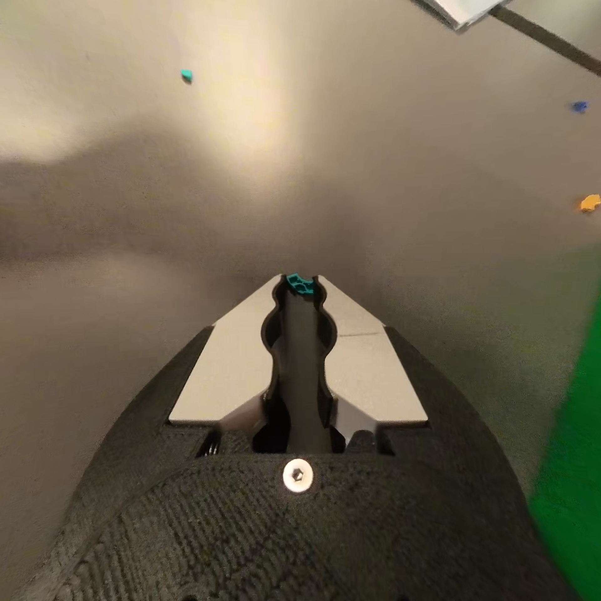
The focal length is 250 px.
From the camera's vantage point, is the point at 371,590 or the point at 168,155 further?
the point at 168,155

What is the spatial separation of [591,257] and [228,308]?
0.263 metres

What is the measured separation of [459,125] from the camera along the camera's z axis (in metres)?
0.212

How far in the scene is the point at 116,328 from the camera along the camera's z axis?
137 millimetres

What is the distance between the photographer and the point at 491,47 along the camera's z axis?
249mm

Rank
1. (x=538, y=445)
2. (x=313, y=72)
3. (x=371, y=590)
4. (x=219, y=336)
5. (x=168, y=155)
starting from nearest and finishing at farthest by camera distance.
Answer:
(x=371, y=590) < (x=219, y=336) < (x=538, y=445) < (x=168, y=155) < (x=313, y=72)

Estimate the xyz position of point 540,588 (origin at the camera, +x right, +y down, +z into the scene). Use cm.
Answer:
(3.8, 4.5, 4.0)

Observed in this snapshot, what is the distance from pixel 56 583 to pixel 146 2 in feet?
1.170

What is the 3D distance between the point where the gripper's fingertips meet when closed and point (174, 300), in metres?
0.074

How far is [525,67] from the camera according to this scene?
24.6cm

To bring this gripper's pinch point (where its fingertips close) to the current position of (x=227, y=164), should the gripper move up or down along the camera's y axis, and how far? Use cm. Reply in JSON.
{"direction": "up", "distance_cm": 8.2}

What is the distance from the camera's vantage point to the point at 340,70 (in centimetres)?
21.6

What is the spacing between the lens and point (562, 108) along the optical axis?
9.18 inches

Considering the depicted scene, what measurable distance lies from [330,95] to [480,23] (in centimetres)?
20.3

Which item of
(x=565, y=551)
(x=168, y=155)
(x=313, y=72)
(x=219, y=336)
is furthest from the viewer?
(x=313, y=72)

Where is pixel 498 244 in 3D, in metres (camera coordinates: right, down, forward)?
(0.142, -0.040, 0.181)

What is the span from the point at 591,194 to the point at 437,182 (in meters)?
0.134

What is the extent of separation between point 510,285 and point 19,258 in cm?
30.3

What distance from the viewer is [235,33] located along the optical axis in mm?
215

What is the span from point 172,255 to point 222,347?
94 millimetres

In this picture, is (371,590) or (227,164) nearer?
(371,590)

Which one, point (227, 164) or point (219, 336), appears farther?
point (227, 164)

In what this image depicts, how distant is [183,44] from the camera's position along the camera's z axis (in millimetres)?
205

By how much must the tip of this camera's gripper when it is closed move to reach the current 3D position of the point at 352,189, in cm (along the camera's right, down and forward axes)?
(3.8, -6.6, 2.8)

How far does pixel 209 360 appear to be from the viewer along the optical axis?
82 mm

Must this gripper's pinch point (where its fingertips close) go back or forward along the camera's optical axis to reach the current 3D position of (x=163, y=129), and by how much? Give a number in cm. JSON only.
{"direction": "forward", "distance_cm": 2.5}

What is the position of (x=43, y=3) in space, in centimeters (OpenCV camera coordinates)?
(-20.4, -23.6, 20.0)
